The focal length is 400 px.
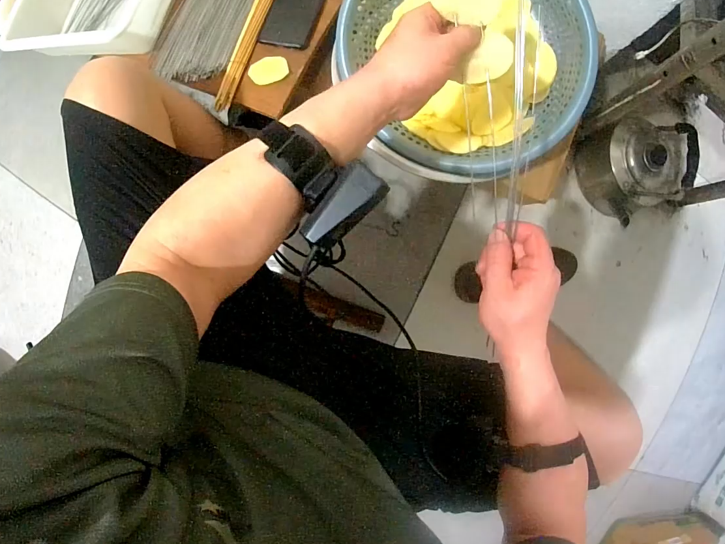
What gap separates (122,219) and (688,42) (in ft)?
2.433

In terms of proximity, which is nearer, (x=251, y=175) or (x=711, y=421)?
(x=251, y=175)

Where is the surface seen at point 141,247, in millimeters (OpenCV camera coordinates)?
(-153, -14, 248)

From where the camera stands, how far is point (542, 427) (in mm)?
329

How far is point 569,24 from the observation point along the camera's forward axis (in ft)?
1.287

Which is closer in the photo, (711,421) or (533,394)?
(533,394)

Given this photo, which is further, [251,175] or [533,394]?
[533,394]

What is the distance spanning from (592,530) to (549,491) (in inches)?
36.20

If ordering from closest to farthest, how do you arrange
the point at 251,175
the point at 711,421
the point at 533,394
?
the point at 251,175
the point at 533,394
the point at 711,421

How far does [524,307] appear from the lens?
1.042ft

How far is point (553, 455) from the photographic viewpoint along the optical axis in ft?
1.053

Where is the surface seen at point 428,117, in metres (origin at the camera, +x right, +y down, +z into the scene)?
(0.092, -0.212, 0.520)

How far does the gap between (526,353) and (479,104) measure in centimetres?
34.5

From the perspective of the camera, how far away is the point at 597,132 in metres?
0.639

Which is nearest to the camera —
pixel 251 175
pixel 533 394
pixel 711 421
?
pixel 251 175

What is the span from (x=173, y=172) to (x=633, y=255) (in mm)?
927

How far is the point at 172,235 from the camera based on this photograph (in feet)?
0.829

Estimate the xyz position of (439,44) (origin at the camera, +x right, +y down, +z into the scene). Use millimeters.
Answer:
(61, -178, 274)

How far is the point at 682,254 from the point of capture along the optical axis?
0.770m

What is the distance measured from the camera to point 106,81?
0.316m

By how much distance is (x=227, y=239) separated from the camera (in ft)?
0.884

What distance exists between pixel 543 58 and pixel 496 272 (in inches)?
13.48

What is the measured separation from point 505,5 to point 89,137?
1.793 ft
